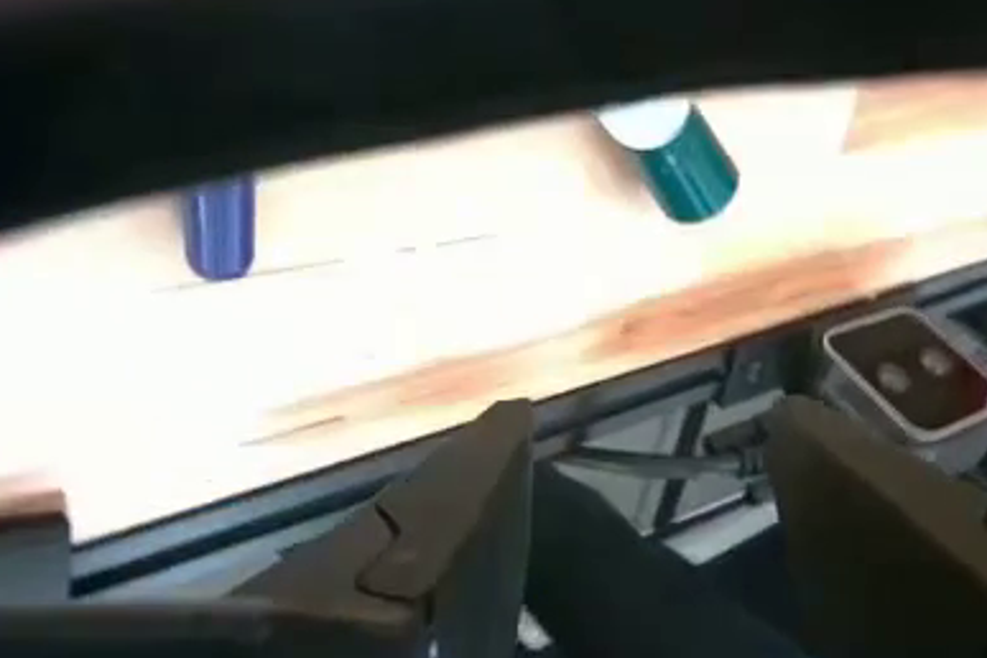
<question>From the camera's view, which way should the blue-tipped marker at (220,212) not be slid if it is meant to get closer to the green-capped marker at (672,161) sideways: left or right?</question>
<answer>left</answer>
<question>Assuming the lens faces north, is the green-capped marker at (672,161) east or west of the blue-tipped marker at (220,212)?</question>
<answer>east</answer>
